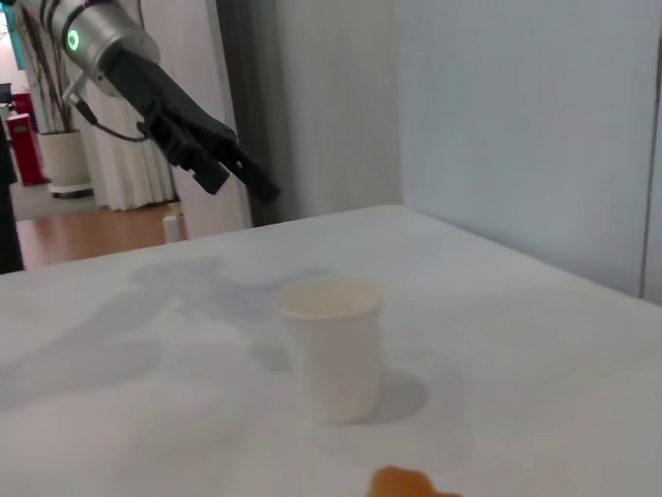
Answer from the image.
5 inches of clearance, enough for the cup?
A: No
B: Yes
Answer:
B
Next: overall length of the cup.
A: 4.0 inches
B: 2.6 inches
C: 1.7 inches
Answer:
A
